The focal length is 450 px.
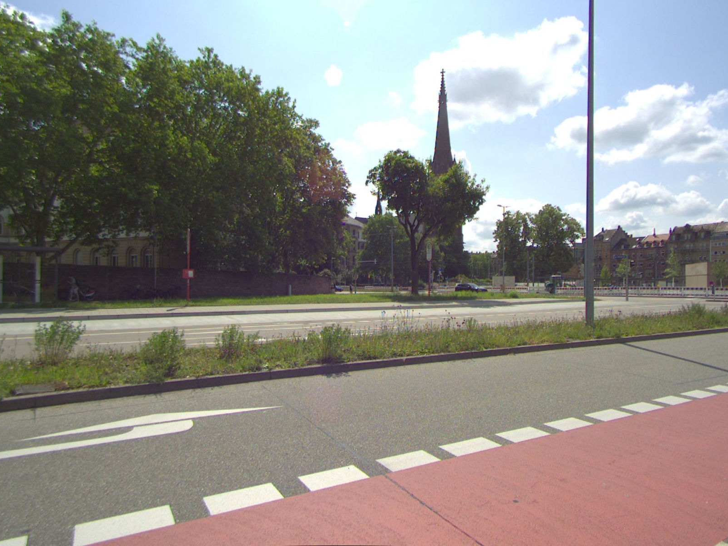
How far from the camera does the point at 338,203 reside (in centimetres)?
4815

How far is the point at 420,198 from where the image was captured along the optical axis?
33.5 meters

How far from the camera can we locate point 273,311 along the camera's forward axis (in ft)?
64.4

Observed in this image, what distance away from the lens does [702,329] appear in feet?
43.5

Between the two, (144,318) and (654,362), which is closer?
(654,362)

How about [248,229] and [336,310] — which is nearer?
[336,310]

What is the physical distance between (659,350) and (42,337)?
11.0 meters

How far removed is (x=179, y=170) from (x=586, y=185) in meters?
28.1

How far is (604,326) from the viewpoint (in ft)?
38.5

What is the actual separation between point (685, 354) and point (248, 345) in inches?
330

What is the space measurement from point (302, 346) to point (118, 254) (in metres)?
49.7

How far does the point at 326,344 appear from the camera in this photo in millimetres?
7080

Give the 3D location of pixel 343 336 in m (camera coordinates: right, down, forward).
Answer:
(-0.39, 1.12, 8.13)

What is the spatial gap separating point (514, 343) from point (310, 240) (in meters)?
35.8

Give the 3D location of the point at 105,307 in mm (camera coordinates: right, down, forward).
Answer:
(-10885, 1390, 18312)

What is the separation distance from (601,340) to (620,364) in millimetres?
3003

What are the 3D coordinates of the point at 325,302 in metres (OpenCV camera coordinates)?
(-2.02, 1.46, 23.09)

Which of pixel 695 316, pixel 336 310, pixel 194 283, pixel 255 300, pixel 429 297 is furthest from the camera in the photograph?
pixel 194 283

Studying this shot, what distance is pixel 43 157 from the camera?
26.1 metres

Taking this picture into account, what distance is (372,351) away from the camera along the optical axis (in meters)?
7.55

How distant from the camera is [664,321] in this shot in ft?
42.5

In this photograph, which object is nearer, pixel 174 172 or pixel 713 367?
pixel 713 367

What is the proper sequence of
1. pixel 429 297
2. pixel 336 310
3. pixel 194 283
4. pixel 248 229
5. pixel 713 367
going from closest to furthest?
pixel 713 367 < pixel 336 310 < pixel 429 297 < pixel 194 283 < pixel 248 229
